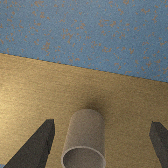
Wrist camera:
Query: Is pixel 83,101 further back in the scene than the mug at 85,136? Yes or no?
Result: Yes
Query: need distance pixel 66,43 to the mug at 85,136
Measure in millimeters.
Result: Somewhere around 144 mm.
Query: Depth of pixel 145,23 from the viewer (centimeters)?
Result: Somewhere near 25.4 cm.
